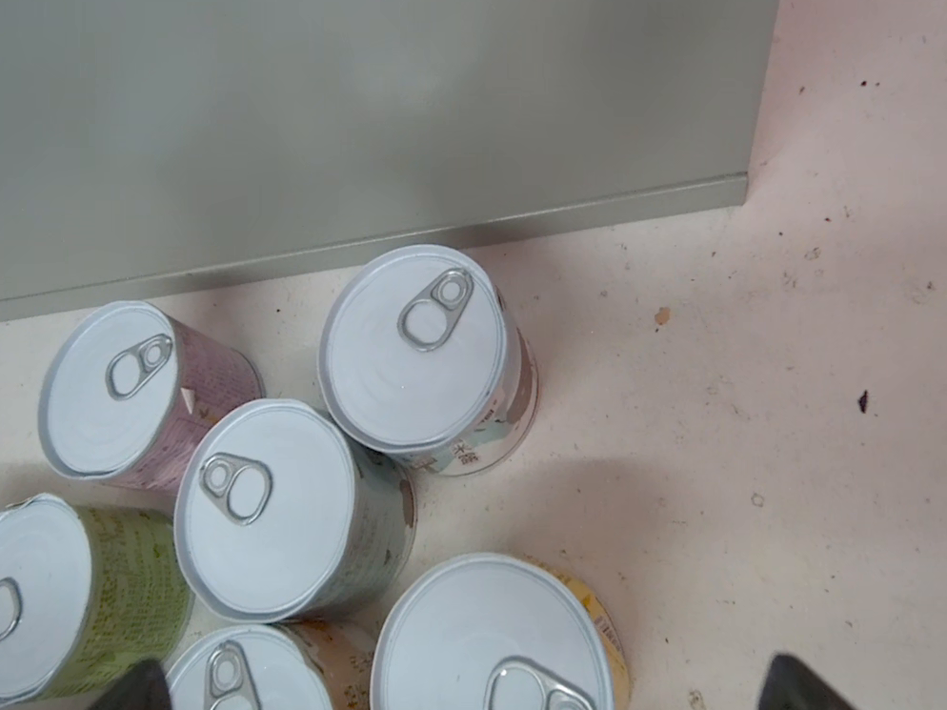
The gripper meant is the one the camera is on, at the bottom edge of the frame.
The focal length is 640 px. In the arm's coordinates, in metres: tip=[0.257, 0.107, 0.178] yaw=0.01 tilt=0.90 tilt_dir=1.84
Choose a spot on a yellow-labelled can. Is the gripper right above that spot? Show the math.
Yellow-labelled can: pixel (493, 699)
Spot straight below the gripper: (561, 652)
Gap right in the image ≈ -0.021 m
Gap up in the image ≈ -0.013 m
Image right, in the arm's axes = (cos(yaw), sin(yaw)) = (cos(0.01), sin(0.01)) = (1.000, 0.010)
Image up, in the arm's axes = (-sin(yaw), cos(yaw)) = (-0.010, 1.000)
Move = gap right × image right + gap up × image up = -0.021 × (1.000, 0.010) + (-0.013) × (-0.010, 1.000) = (-0.021, -0.013) m
Target = tip + move = (0.257, 0.107) + (-0.021, -0.013) = (0.236, 0.094) m
Length of the move = √((-0.021)² + (-0.013)²) = 0.025 m
Lined up (within 0.02 m)? 0.025 ≥ 0.02, so no
